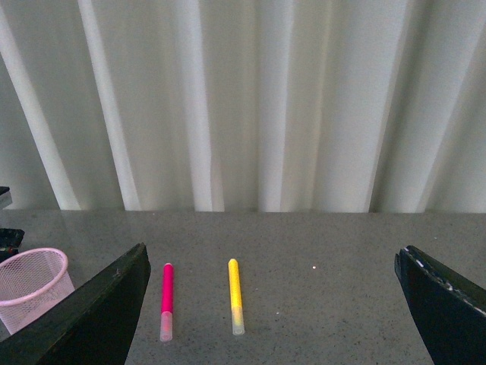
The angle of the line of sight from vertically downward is 62°.
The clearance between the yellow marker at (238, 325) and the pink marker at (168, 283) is 3.1 inches.
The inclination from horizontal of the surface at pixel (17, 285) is 68°.
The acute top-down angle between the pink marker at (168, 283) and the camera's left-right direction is 80°.
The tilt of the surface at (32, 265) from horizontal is 75°.
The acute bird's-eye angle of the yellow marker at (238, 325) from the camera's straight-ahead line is 5°.
